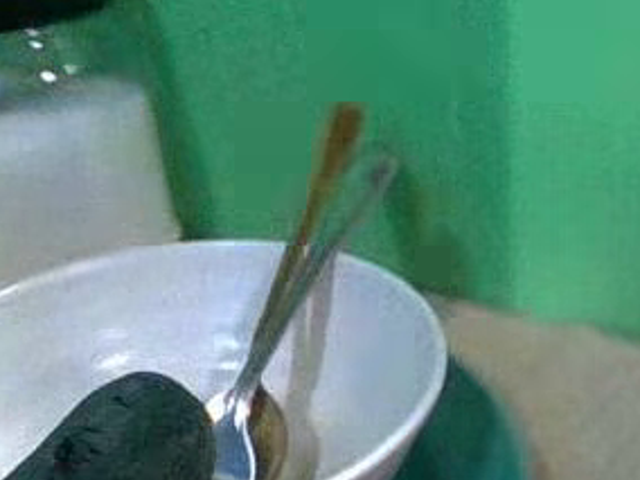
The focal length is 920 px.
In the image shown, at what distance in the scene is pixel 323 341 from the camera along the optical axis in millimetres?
307

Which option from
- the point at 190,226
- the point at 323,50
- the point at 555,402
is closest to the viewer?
the point at 555,402

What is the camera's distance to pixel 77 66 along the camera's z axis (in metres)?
0.41

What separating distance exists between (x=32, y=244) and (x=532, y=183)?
0.725ft

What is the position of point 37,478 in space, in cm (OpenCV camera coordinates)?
(-2.3, 1.9, 7.6)

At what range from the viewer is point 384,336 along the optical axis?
11.34 inches

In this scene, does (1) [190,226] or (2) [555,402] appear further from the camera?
(1) [190,226]

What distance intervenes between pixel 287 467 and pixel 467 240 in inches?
6.03

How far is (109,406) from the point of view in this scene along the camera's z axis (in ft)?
0.29

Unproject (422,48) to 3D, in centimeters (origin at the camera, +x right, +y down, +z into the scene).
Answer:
(4.2, -7.6, 37.3)

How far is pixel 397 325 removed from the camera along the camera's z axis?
28.5cm

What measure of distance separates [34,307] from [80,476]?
245 millimetres

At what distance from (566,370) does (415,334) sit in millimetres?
106

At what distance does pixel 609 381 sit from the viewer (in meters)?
0.34

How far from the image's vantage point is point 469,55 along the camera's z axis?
1.182 ft

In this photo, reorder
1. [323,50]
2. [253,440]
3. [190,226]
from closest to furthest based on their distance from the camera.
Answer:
[253,440] → [323,50] → [190,226]

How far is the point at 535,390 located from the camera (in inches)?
13.38

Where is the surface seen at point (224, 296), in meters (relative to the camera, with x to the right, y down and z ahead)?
(-0.032, 0.020, 0.322)

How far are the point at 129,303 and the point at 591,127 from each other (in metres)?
0.18

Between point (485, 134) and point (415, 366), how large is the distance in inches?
5.47

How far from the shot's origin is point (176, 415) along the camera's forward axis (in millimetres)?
93

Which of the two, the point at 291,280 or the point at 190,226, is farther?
the point at 190,226
